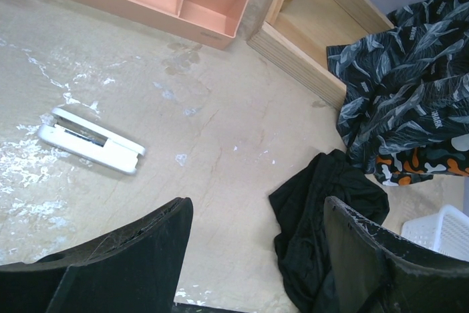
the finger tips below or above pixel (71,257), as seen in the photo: Above.
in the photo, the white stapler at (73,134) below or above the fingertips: Above.
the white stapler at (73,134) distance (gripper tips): 27.3 centimeters.
